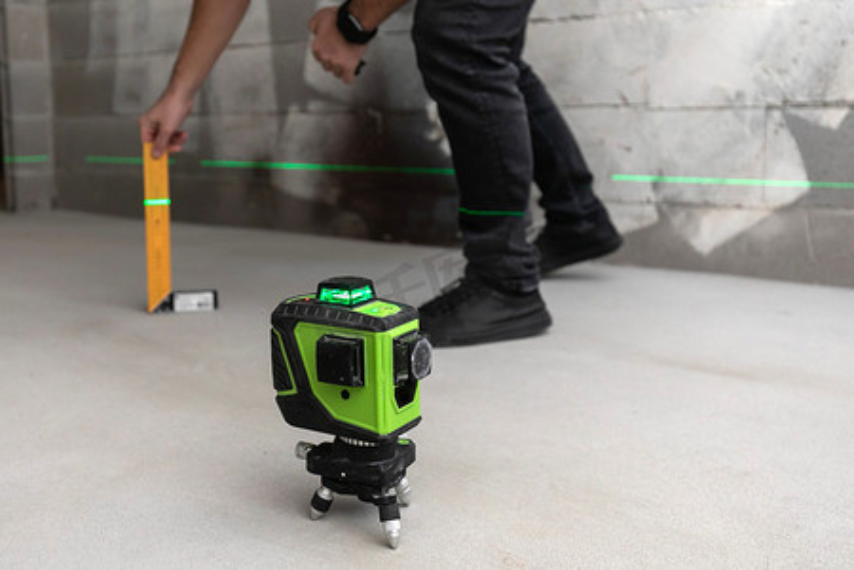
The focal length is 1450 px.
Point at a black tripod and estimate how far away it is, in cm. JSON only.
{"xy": [363, 475], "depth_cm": 112.3}
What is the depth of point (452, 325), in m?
1.667
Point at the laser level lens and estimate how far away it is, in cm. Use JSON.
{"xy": [346, 291], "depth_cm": 111.3}
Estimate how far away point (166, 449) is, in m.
1.315
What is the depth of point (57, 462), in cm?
128.4
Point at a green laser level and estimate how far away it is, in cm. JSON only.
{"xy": [352, 390], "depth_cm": 110.9}
